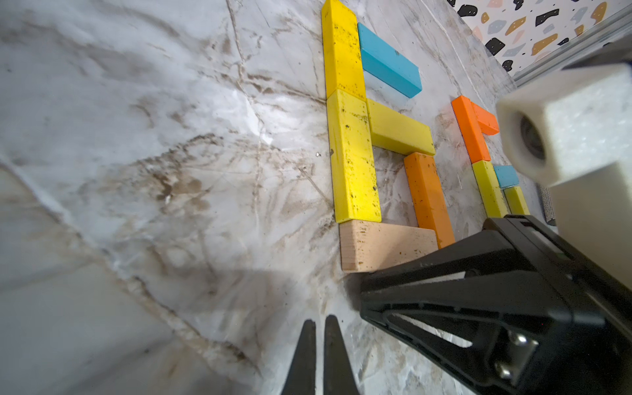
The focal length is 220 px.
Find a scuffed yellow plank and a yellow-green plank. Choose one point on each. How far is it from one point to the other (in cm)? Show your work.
Scuffed yellow plank: at (354, 157), depth ≈ 14.8 cm
Yellow-green plank: at (399, 132), depth ≈ 18.8 cm
Difference across the image ≈ 5.3 cm
Depth difference = 18.8 − 14.8 = 4.0 cm
Total distance = √(difference across the image² + depth difference²) = √(5.3² + 4.0²) = 6.6 cm
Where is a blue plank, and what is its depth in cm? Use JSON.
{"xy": [387, 60], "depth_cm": 21.0}
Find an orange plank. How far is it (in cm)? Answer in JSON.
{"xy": [427, 198], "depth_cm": 19.0}
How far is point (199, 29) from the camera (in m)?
0.13
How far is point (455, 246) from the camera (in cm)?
12.5
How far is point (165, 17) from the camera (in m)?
0.12
